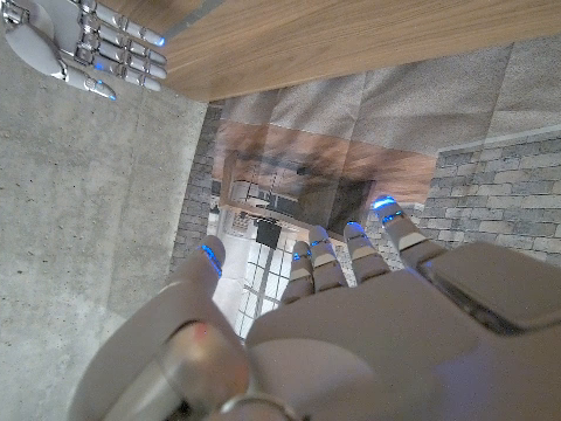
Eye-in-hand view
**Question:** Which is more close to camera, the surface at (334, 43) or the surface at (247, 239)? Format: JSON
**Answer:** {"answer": "surface at (334, 43)"}

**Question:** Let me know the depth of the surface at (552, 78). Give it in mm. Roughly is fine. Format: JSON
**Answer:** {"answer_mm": 381}

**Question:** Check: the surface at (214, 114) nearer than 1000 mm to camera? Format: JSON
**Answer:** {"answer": true}

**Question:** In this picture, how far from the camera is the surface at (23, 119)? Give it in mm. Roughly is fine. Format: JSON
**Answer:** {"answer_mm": 597}

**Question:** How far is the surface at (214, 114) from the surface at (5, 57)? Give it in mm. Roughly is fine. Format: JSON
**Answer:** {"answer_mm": 501}

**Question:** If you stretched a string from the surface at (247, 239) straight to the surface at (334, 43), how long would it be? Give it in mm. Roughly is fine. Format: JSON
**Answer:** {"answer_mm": 448}

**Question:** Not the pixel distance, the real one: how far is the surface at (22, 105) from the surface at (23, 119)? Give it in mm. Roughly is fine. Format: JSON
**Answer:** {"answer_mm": 29}

